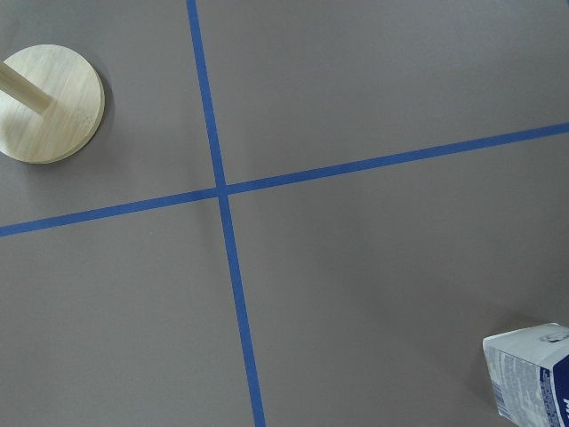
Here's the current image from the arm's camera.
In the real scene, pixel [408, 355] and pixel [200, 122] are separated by 308 mm, point to point.
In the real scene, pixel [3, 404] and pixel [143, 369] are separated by 139 mm, point to point.
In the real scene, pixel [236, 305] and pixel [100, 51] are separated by 302 mm, point to point.
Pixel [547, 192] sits 409 mm from the camera.
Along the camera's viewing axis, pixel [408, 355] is 392 mm out.
